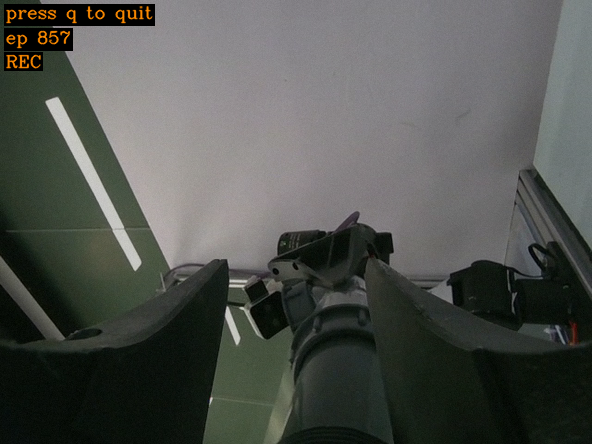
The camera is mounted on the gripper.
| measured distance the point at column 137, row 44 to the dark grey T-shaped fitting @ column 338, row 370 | 75.1 centimetres |
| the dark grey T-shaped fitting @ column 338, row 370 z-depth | 19.9 centimetres |
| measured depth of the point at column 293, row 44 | 65.7 centimetres |
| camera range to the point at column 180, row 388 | 9.2 centimetres |
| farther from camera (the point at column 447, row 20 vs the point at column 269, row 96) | The point at column 269, row 96 |
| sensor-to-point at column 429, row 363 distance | 7.9 centimetres |
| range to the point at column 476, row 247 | 79.8 centimetres |
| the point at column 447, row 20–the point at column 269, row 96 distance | 33.4 centimetres |
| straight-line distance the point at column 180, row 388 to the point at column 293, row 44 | 66.8 centimetres |
